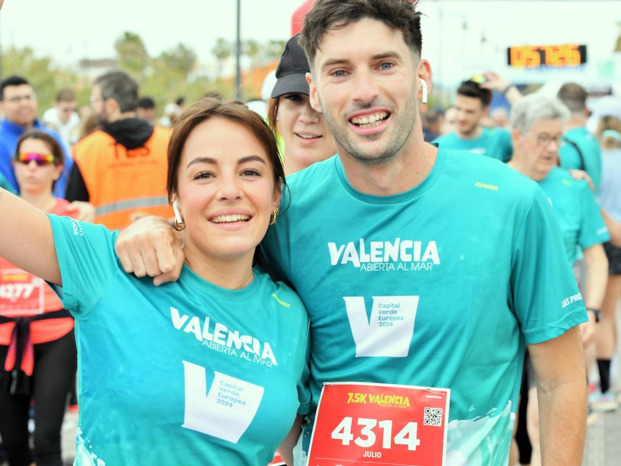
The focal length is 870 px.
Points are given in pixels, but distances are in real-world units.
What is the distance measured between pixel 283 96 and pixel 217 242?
1.38m

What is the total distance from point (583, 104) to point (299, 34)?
5714mm

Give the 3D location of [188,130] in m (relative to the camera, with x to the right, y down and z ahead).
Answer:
(-0.35, -0.29, 2.49)

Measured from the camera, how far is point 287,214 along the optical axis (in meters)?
2.67

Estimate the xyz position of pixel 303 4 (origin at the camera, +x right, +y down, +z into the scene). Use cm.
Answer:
(-3, -115, 439)

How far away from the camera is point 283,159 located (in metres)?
3.86

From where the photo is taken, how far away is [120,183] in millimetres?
5609

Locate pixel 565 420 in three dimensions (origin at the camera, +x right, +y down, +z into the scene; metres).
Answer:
(0.70, 0.52, 2.41)

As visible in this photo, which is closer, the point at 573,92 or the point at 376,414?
the point at 376,414

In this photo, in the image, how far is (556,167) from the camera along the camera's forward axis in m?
5.57

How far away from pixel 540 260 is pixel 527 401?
123 inches

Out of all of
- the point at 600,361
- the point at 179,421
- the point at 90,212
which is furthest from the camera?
the point at 600,361

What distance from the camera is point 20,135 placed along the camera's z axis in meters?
7.05

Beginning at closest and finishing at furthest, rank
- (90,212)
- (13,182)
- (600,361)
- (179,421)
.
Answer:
(179,421), (90,212), (13,182), (600,361)

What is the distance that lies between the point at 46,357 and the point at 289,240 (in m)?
2.84

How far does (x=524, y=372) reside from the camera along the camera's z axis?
5.18m

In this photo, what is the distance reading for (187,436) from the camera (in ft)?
7.41

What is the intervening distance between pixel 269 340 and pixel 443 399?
506 mm

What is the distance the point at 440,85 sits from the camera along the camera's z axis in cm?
5274

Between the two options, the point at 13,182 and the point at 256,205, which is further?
the point at 13,182

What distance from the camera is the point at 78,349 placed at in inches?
93.9

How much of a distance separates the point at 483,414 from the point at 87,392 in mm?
1097

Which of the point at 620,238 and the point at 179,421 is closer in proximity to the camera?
the point at 179,421
